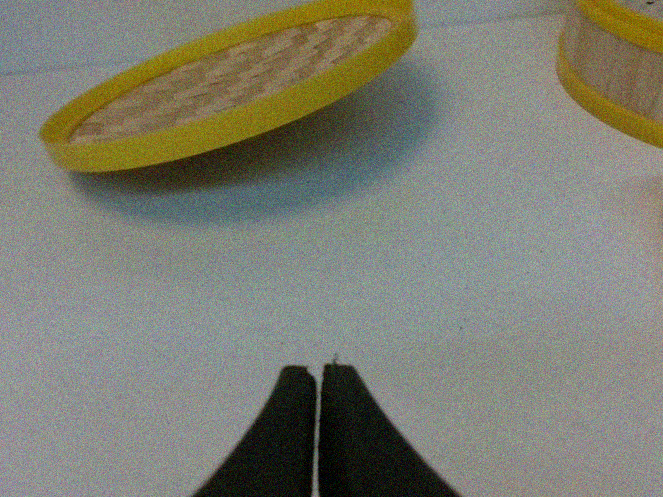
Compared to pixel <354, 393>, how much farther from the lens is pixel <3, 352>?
Approx. 7.8 inches
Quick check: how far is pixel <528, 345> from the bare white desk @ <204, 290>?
Approx. 6.4 inches
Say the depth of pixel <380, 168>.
Approx. 15.9 inches
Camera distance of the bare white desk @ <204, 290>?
Approx. 12.8 inches
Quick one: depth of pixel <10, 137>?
Approx. 18.2 inches
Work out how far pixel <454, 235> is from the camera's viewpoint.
Approx. 13.7 inches
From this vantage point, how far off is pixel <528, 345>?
Approx. 11.3 inches
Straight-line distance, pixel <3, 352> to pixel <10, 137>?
Approx. 8.9 inches
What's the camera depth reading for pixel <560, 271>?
Approx. 12.7 inches
